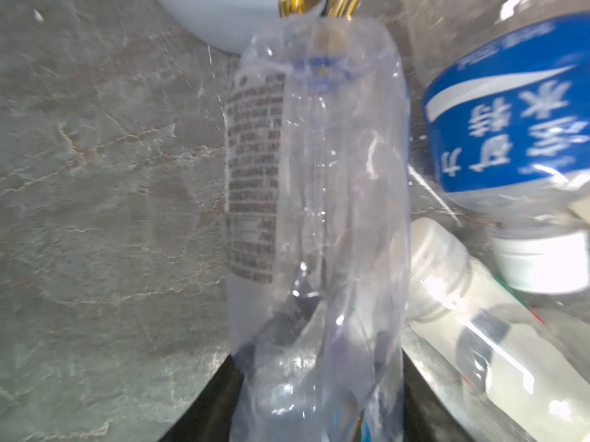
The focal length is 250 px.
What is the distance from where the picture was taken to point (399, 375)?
0.228 feet

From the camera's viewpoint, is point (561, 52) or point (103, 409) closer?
point (561, 52)

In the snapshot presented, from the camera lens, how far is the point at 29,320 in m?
0.126

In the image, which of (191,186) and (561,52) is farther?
(191,186)

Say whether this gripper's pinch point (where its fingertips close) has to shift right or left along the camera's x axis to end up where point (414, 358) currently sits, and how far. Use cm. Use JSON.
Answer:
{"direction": "right", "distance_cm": 5.6}

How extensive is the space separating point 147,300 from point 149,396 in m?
0.042

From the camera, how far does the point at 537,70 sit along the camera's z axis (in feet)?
0.226

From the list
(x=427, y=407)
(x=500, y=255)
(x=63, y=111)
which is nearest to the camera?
(x=427, y=407)

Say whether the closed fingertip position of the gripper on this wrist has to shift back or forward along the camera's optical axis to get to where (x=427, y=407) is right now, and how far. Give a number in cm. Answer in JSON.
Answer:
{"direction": "back", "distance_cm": 3.6}

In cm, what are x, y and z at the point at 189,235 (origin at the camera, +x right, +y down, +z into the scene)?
(-5.1, 0.6, 12.7)

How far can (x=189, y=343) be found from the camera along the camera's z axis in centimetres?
12.8

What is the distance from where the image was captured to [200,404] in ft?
0.220

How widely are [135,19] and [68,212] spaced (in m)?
0.092

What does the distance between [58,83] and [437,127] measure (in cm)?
17.3

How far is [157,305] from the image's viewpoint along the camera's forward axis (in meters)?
0.127

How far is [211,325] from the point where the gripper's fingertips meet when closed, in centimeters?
5.8

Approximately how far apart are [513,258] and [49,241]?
0.202m

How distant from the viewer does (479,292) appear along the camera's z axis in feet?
0.308

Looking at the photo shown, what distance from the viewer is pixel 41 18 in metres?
0.123

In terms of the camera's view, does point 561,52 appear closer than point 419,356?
Yes

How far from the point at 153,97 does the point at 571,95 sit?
16.5cm

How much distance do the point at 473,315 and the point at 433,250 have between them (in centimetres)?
2.9

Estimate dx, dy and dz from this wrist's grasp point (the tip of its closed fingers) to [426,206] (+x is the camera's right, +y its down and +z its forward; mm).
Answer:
(64, -54, 33)

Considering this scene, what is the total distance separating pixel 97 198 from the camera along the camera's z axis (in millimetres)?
125

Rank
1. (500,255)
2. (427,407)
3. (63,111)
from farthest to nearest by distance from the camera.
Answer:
(63,111)
(500,255)
(427,407)

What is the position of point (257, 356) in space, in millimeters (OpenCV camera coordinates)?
(-10, 36, 74)

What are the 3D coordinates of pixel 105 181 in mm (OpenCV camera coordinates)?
(-89, -18, 125)
